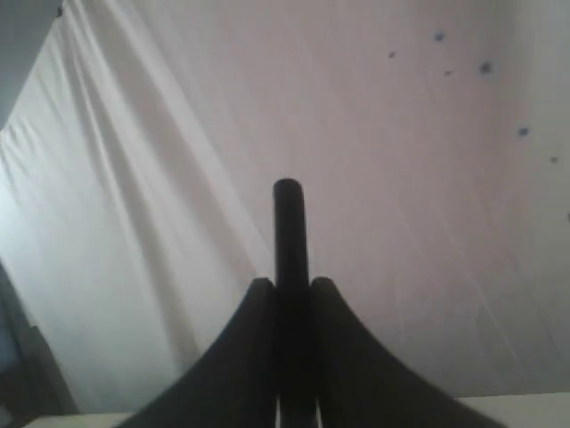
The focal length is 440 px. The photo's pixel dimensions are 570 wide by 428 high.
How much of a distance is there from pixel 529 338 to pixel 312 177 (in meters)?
0.362

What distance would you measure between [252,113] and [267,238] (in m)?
0.228

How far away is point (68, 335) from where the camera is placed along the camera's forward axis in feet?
5.511

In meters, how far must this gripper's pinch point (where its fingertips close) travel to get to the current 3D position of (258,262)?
0.730

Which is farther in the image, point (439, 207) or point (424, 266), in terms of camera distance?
point (424, 266)

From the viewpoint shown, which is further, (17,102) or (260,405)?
(17,102)

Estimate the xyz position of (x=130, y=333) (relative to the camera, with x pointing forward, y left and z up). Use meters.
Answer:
(1.306, 0.453, -0.406)

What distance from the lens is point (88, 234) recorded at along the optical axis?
1307 millimetres

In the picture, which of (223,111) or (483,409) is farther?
(223,111)

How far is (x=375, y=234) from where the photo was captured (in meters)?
0.651

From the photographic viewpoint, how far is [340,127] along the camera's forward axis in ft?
2.080

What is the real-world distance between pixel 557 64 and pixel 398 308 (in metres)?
0.386

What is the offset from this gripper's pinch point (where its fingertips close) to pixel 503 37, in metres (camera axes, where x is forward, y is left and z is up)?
(0.350, -0.232, 0.201)

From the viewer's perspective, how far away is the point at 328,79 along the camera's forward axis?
0.625 m

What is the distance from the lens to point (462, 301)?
23.42 inches

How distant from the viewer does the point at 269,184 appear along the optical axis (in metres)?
0.762

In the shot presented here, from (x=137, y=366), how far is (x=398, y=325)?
0.963m

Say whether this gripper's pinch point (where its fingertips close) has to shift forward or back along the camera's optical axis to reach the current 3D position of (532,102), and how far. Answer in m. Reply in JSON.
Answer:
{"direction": "forward", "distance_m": 0.352}

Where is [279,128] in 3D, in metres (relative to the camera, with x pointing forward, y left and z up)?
(0.710, 0.008, 0.108)

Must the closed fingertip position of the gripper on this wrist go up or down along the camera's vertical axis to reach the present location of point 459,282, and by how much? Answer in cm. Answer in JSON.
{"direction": "down", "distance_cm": 8.2}

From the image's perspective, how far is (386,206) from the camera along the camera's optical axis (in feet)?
2.048

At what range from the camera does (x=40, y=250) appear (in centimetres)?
161.0

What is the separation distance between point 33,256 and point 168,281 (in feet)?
2.947

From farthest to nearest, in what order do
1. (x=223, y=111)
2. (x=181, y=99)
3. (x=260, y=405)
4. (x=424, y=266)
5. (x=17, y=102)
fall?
(x=17, y=102) → (x=181, y=99) → (x=223, y=111) → (x=424, y=266) → (x=260, y=405)

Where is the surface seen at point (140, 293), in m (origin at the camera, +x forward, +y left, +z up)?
(1.197, 0.390, -0.267)

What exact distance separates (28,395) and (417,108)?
2469 mm

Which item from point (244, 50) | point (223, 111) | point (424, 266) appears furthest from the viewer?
point (223, 111)
